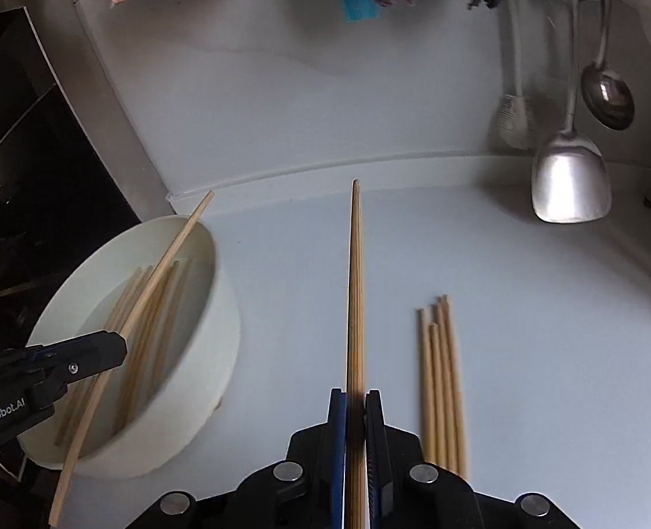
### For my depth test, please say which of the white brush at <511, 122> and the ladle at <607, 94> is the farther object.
white brush

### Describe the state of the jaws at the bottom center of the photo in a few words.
Closed around a wooden stick

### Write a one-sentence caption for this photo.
Robot grippers handle wooden chopsticks over a pale kitchen surface, with some sorted into a white bowl.

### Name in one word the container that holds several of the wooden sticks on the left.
Bowl

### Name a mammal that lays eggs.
The echidna or the platypus

